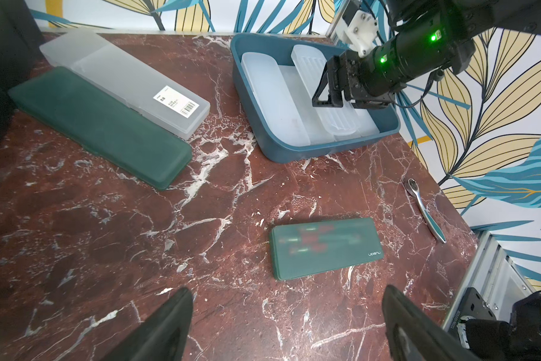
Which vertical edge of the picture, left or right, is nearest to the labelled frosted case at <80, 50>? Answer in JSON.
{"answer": "left"}

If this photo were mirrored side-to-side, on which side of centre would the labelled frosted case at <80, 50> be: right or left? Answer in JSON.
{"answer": "right"}

